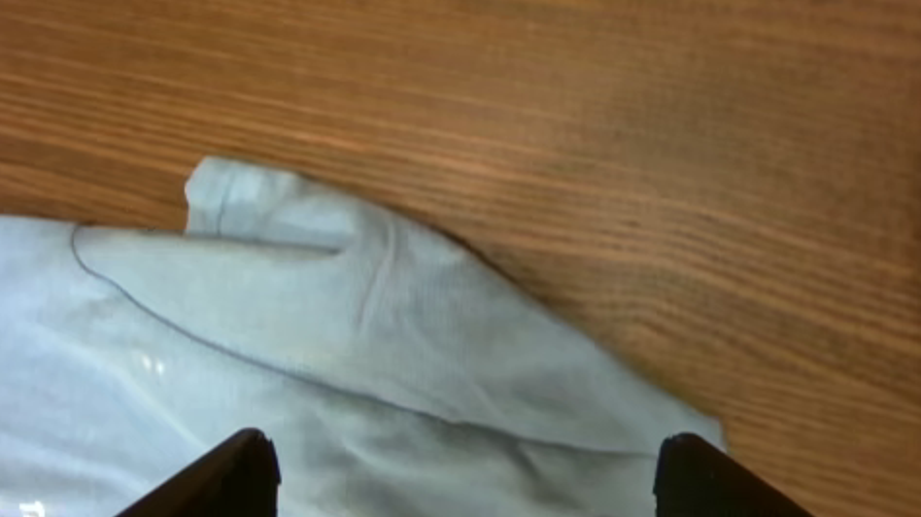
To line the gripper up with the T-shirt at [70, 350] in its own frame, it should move 14 centimeters left and 6 centimeters down.
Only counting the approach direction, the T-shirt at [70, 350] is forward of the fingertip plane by 12 centimeters.
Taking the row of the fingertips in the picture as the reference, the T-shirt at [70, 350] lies above it.
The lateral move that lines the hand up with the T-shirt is 14 centimeters left.
